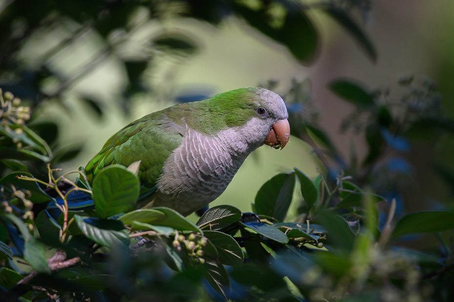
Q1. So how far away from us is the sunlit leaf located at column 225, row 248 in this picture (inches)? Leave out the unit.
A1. 12.4

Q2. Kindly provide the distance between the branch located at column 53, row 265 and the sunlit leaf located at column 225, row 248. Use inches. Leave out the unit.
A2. 4.6

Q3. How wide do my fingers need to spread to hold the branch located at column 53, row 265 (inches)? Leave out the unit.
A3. 0.4

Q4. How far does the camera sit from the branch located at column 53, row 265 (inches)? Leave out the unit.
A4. 11.7

